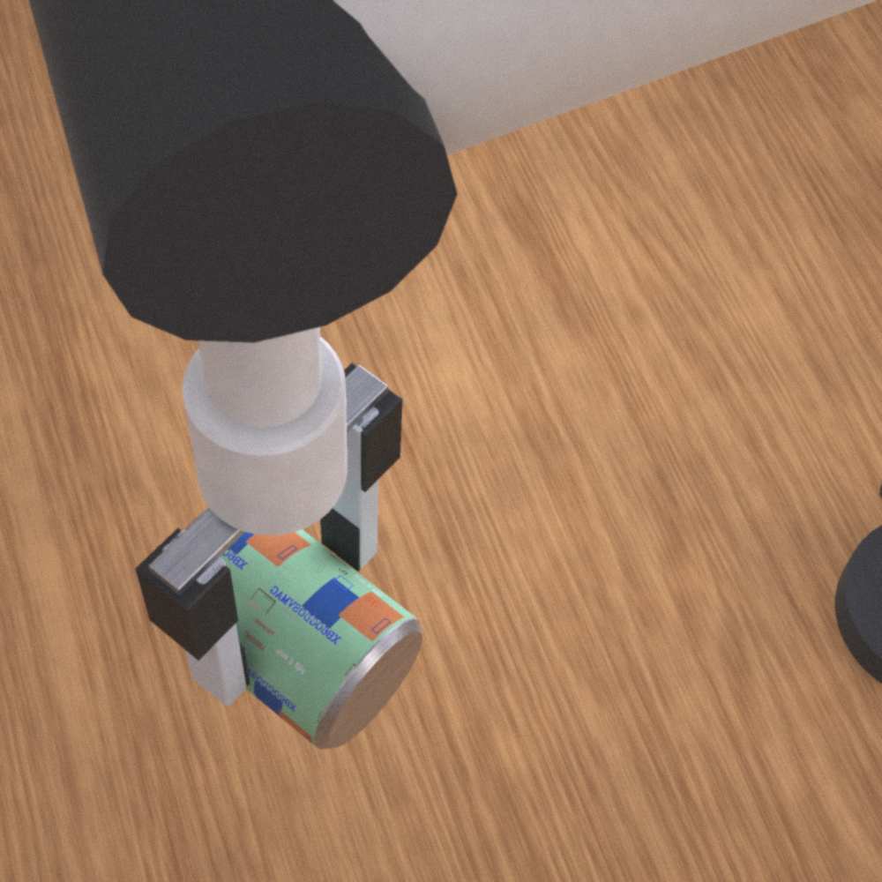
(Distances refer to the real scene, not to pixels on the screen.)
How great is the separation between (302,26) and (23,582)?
2.426ft

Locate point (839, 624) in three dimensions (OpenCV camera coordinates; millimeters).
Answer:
(268, 123, 1055)

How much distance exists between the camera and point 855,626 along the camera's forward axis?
1.03 m

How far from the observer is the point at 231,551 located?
2.334 ft

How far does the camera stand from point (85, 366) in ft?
3.75

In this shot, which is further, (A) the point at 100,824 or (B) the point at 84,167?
(A) the point at 100,824

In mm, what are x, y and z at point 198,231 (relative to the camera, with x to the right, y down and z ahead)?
(-62, -53, 401)

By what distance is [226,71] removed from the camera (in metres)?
0.38

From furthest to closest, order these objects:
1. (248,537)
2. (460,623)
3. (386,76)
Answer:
(460,623) → (248,537) → (386,76)

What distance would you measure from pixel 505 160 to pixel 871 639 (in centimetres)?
48.3

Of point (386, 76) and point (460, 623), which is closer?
point (386, 76)

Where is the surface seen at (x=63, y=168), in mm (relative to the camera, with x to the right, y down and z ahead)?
(-297, -215, 1236)

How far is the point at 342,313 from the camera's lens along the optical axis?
1.484 ft

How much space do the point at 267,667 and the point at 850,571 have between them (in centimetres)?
49.4

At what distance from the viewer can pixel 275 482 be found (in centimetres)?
56.7

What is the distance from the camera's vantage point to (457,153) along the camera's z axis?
4.129 ft

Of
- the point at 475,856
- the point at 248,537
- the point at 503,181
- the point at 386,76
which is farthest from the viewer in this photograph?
the point at 503,181

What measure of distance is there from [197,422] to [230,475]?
25mm

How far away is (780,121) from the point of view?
1.29m

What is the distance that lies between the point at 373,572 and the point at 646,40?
690 mm

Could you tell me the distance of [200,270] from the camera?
1.360 ft

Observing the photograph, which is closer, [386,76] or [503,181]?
[386,76]
